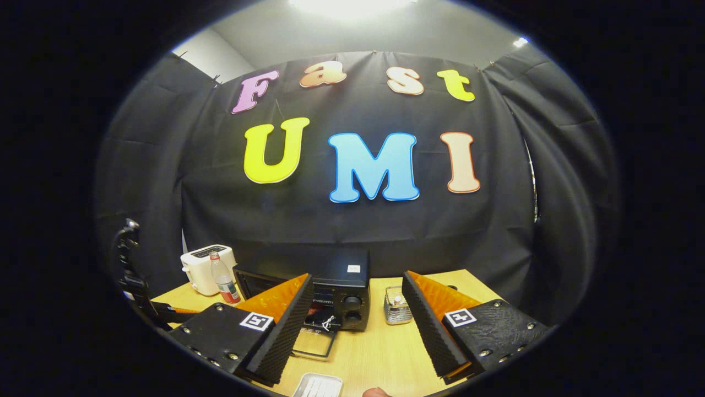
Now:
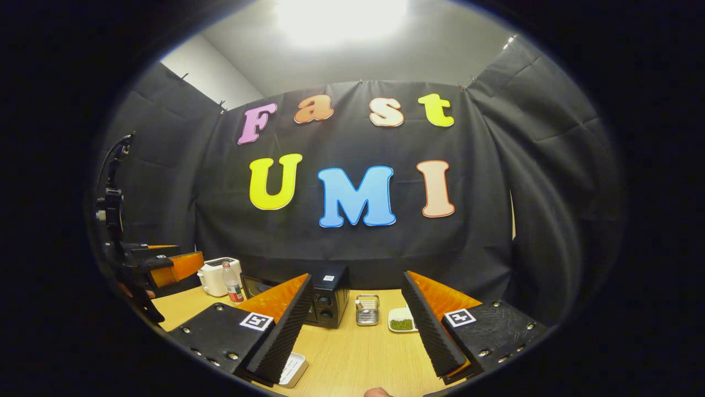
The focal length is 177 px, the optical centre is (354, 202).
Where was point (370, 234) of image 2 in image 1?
[390, 210]
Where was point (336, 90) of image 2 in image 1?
[348, 58]
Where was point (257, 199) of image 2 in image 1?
[253, 171]
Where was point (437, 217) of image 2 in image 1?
[462, 193]
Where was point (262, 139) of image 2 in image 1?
[260, 106]
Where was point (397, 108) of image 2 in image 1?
[416, 78]
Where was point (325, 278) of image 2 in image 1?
[348, 268]
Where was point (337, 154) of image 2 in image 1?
[351, 119]
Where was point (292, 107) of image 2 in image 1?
[297, 73]
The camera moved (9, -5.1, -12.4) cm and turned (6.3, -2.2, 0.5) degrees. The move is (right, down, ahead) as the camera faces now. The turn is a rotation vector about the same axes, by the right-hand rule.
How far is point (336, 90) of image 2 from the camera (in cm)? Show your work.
In image 1: (348, 58)
Lens distortion: too large to triangulate
Estimated depth ≈ 85.7 cm
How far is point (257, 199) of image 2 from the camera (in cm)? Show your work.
In image 1: (253, 171)
Lens distortion: too large to triangulate
Estimated depth ≈ 80.7 cm
